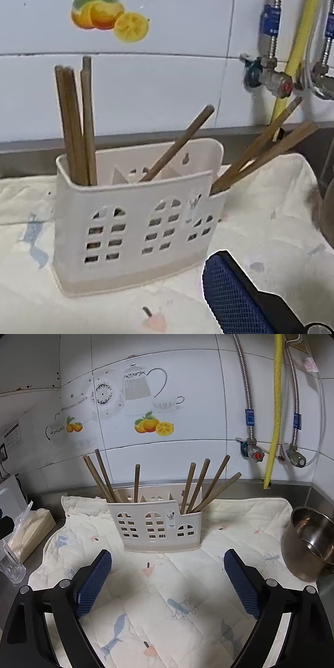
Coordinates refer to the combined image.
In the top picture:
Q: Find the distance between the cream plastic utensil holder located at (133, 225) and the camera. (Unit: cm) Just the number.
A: 36.0
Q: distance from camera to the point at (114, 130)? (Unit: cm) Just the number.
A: 49.2
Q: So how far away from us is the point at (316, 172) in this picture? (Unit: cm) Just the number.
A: 72.7
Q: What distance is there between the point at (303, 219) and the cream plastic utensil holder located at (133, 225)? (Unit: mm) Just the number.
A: 358
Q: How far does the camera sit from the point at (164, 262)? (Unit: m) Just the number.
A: 0.419
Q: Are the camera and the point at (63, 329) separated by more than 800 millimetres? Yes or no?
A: No.
